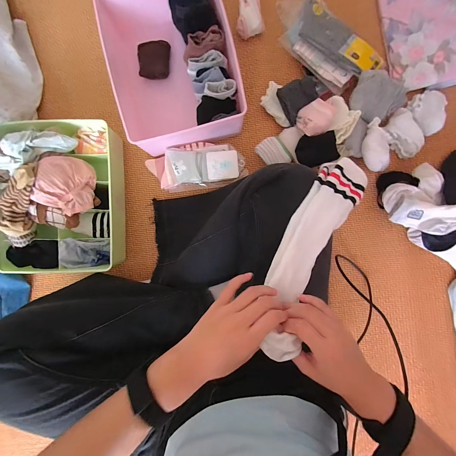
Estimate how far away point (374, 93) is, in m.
0.436
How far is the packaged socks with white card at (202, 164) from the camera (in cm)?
50.6
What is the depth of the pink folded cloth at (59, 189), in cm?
45.4
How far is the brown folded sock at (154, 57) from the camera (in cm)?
51.6
